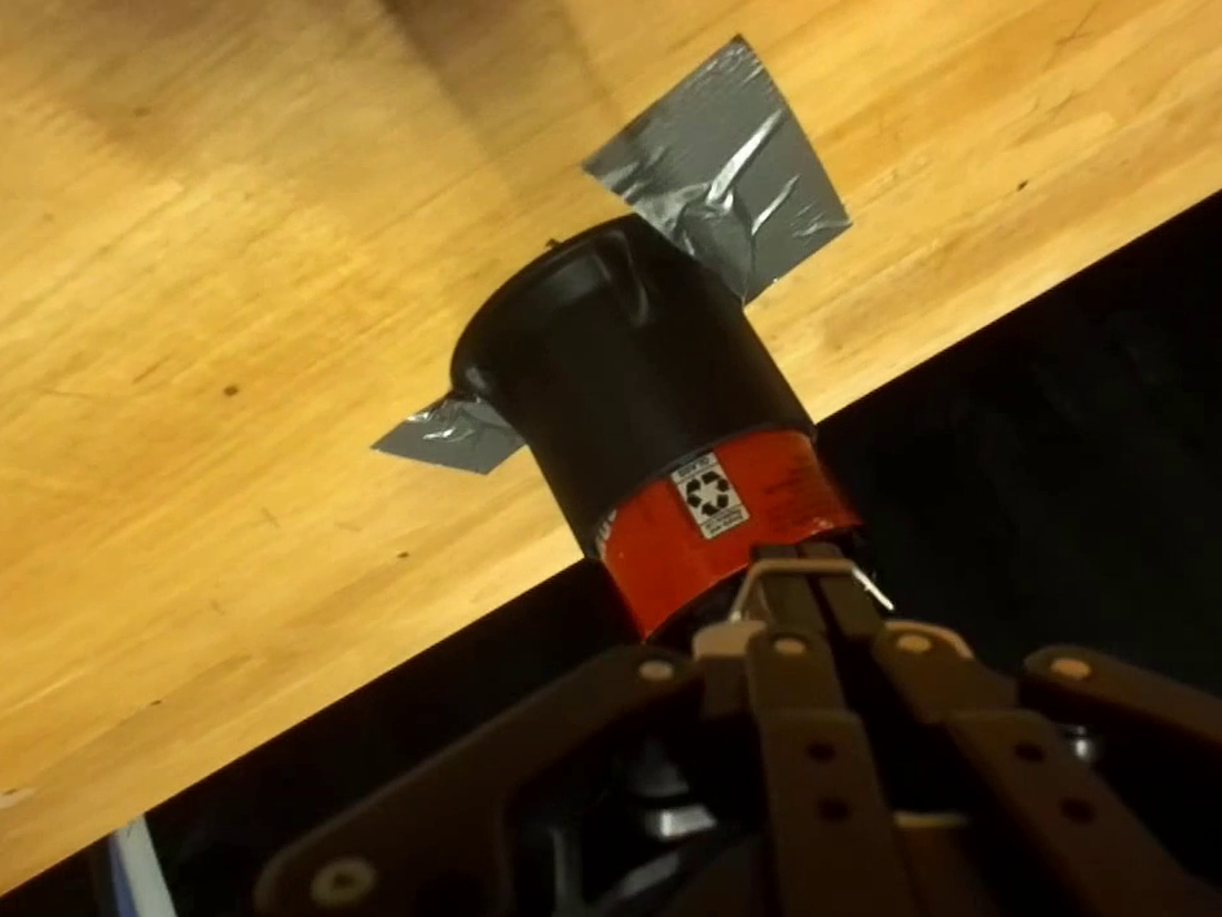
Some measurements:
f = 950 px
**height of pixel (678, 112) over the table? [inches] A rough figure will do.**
around 0 in

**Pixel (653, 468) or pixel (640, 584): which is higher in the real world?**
pixel (640, 584)

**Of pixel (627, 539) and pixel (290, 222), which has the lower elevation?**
pixel (290, 222)

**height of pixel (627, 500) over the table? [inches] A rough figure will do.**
around 3 in

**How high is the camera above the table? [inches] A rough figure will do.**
around 5 in

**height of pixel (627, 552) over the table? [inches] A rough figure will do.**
around 3 in

